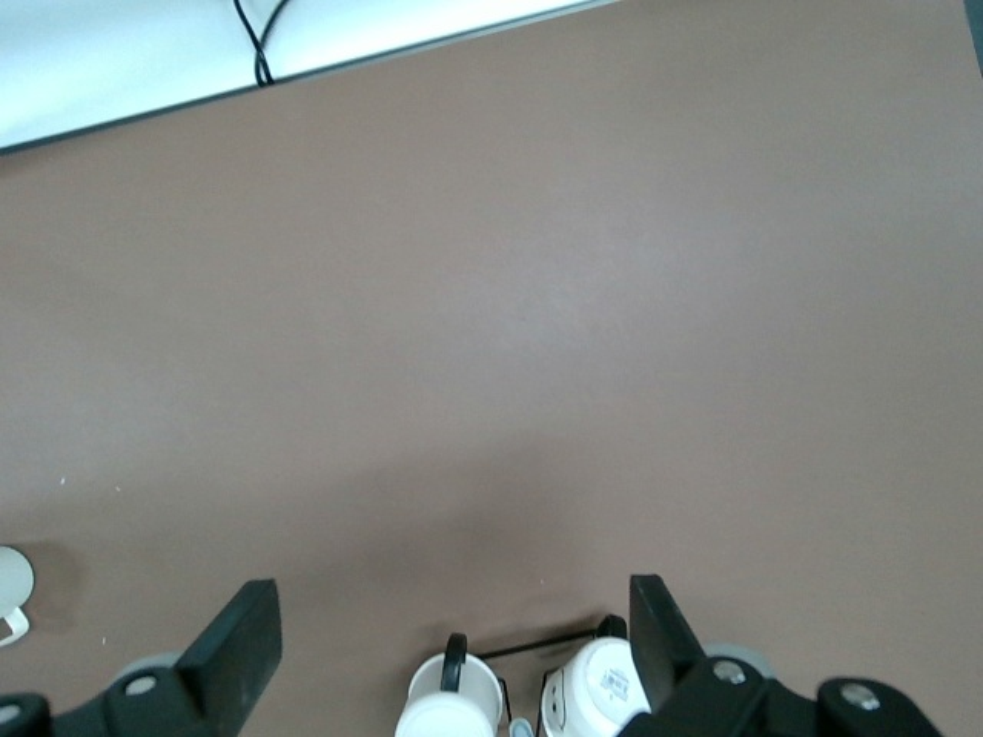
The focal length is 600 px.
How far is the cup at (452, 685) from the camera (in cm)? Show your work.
Real size ≈ 8.4 cm
Endpoints: (410, 685), (498, 685)
Size in the image = 498 - 410 = 88 px
Depth = focal length * real size / size in the image = 600 * 8.4 / 88 = 57.3 cm
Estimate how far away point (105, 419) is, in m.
0.658
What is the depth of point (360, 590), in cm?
65.5
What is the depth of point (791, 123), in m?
0.630
